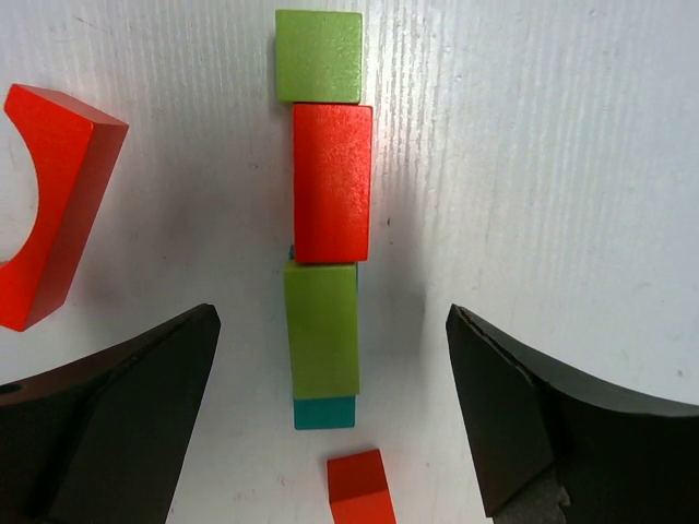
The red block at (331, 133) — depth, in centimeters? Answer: Estimated at 13.1 centimeters.
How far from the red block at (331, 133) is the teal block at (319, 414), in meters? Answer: Somewhere around 0.109 meters.
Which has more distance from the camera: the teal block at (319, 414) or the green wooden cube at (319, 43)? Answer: My answer is the teal block.
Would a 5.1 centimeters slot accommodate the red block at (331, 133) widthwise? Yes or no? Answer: Yes
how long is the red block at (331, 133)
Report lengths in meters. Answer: 0.049 meters.
